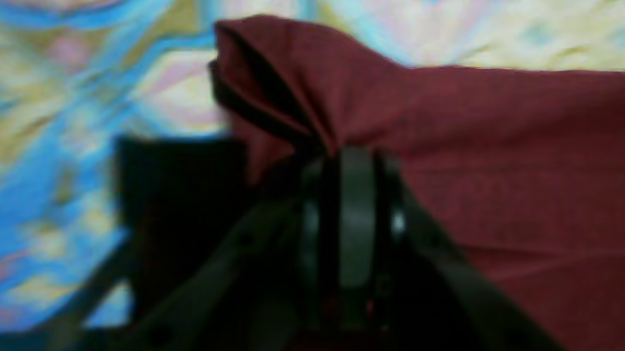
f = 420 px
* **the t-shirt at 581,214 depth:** 15 centimetres
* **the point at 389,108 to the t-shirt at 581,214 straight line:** 9 centimetres
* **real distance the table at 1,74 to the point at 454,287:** 15 centimetres
